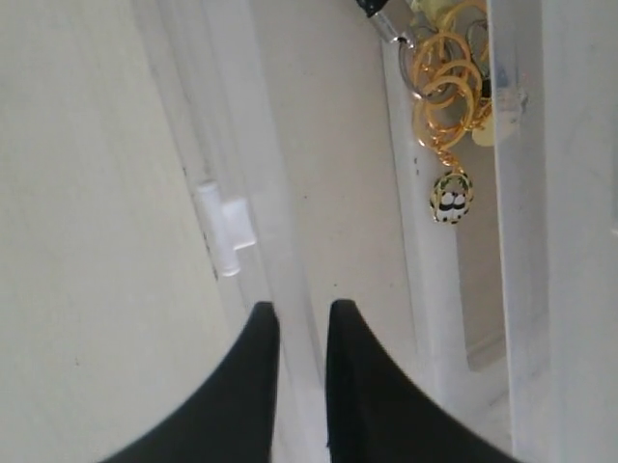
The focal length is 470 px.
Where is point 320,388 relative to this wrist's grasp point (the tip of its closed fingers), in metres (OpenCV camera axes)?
(0.006, 0.046, 0.090)

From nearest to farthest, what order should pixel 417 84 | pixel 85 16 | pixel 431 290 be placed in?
pixel 85 16, pixel 417 84, pixel 431 290

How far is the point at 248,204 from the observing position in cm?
18.1

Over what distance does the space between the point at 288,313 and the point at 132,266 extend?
0.217 feet

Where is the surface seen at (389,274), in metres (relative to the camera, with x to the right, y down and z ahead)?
(0.037, 0.029, 0.216)

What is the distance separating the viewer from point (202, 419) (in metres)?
0.07

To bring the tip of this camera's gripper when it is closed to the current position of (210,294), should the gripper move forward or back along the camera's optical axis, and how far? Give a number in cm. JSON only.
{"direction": "forward", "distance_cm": 5.9}

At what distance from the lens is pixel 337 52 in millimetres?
182

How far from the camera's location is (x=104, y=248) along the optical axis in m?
0.16

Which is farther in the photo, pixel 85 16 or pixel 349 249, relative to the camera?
pixel 349 249

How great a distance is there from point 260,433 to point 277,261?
0.395 feet

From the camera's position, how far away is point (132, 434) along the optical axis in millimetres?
172

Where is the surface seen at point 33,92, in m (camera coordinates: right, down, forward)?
(-0.079, -0.034, 0.139)

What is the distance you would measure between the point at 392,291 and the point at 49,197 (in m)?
0.14

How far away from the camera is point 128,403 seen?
16.9 centimetres

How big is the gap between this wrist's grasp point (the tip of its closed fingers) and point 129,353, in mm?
78

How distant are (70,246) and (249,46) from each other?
90mm

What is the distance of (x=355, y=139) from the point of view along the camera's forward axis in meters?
0.19

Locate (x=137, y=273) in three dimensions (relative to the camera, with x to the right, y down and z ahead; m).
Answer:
(-0.058, 0.021, 0.164)

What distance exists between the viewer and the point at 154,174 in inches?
6.43

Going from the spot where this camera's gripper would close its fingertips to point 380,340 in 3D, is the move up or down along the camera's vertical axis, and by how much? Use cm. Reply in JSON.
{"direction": "down", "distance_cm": 2.8}

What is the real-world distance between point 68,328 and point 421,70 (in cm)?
15.9

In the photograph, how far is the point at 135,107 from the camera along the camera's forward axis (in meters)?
0.16

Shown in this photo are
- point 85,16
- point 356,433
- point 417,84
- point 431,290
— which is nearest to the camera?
point 356,433

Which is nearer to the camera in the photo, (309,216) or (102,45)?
(102,45)

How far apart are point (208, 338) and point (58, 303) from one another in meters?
0.05

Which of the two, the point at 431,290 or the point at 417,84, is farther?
the point at 431,290
